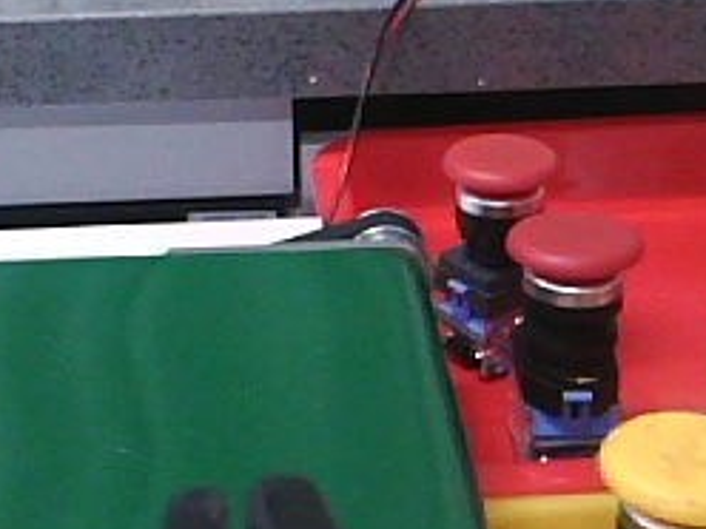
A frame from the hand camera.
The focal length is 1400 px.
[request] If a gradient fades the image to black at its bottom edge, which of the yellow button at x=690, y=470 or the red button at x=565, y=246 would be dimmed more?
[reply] The yellow button
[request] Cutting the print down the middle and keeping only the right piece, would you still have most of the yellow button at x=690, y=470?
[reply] Yes
